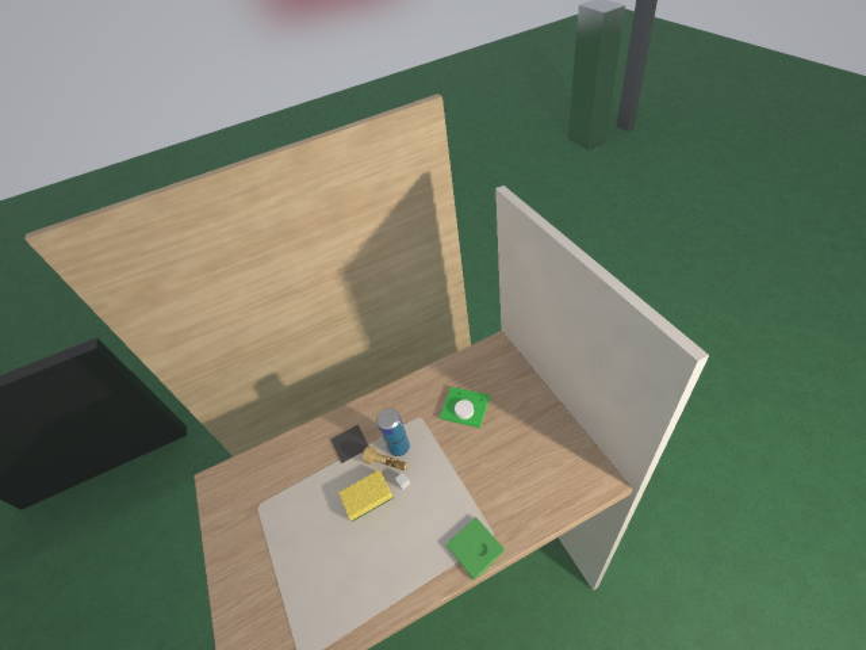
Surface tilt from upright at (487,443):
90°
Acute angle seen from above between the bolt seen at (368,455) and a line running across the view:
21°
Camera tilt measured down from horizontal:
47°
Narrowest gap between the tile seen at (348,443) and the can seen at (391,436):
44 mm
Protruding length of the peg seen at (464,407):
14 mm
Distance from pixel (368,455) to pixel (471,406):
267 mm
